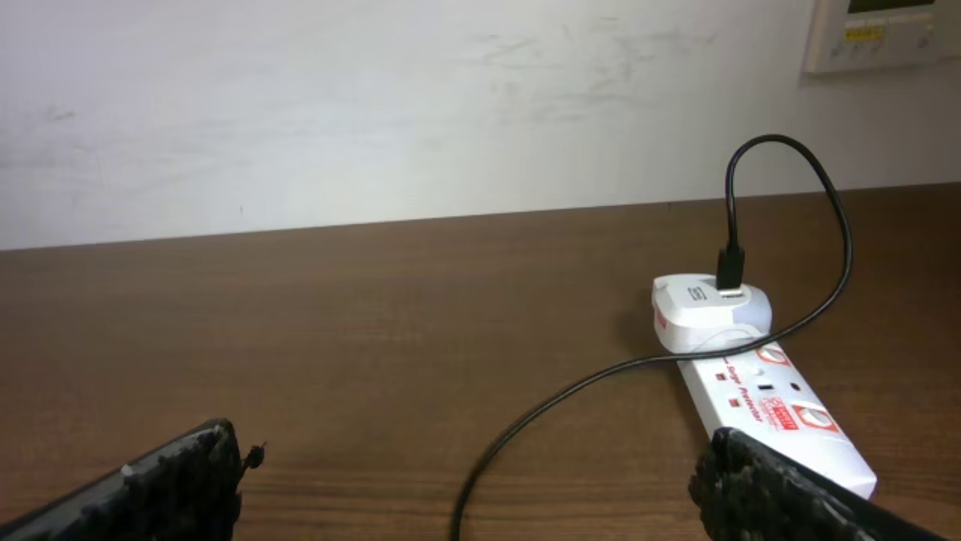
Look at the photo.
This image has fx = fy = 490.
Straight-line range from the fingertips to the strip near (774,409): 25.0cm.
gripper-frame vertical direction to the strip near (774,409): Down.
